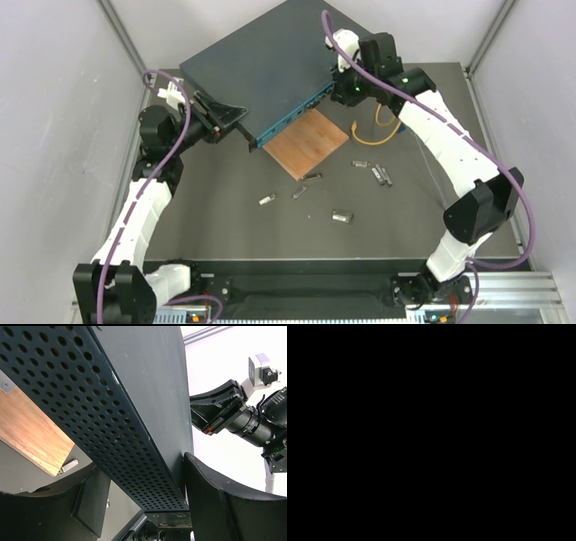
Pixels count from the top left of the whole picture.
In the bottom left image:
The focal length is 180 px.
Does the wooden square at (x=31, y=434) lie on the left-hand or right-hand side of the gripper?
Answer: That's left.
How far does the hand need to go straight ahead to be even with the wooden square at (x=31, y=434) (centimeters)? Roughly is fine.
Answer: Around 13 centimeters forward.
